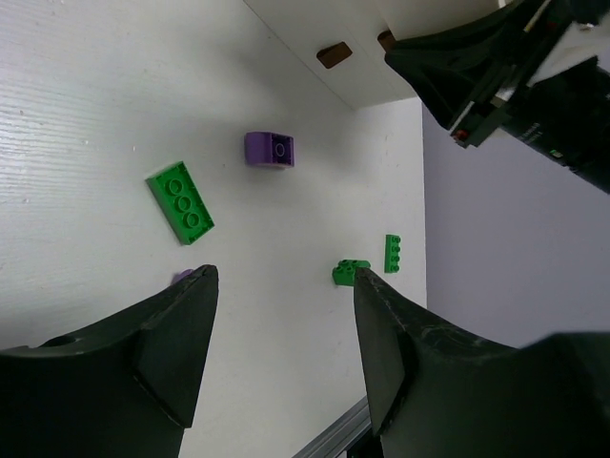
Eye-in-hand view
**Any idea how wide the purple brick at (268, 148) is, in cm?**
3.3 cm

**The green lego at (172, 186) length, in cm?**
6.4 cm

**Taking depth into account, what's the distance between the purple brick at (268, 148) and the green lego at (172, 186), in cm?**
10.9 cm

